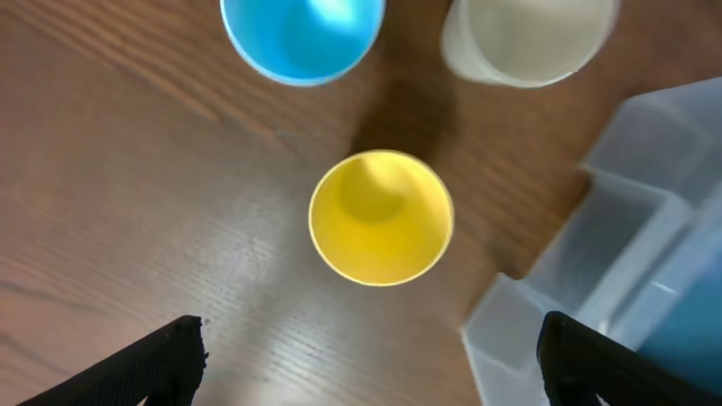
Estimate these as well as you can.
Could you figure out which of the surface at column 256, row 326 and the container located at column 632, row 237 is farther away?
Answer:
surface at column 256, row 326
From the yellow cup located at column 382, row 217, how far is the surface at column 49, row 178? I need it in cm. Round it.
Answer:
25
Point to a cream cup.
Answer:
column 528, row 41
